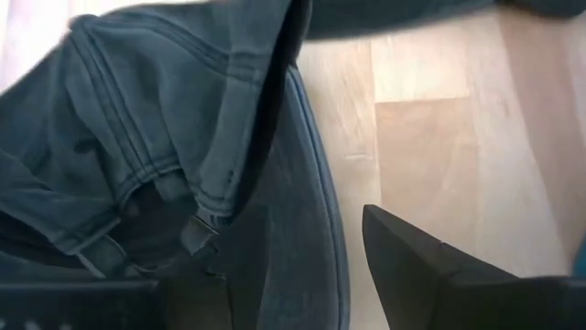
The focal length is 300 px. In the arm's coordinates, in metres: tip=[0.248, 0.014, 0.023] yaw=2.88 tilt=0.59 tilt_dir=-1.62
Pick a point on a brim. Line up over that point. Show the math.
Brim: pixel (307, 230)
Spot straight below the gripper: (319, 217)
Error right in the image ≈ -0.005 m
Error up in the image ≈ -0.004 m
Image right, in the arm's axes = (cos(yaw), sin(yaw)) = (cos(2.88), sin(2.88)) = (-0.966, 0.259)
Image up, in the arm's axes = (-sin(yaw), cos(yaw)) = (-0.259, -0.966)
Move = error right × image right + error up × image up = -0.005 × (-0.966, 0.259) + (-0.004) × (-0.259, -0.966) = (0.006, 0.003) m
Goal = tip + move = (0.248, 0.014) + (0.006, 0.003) = (0.254, 0.017) m
Length of the move = √(0.006² + 0.003²) = 0.007 m
Already lined up (within 0.02 m)? 0.007 < 0.02, so yes
